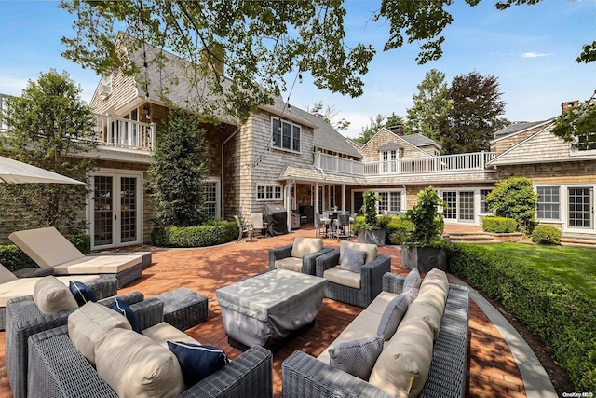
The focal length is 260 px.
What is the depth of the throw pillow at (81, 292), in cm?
285.2
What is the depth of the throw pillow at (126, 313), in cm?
234.0
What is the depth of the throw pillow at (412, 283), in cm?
299.4
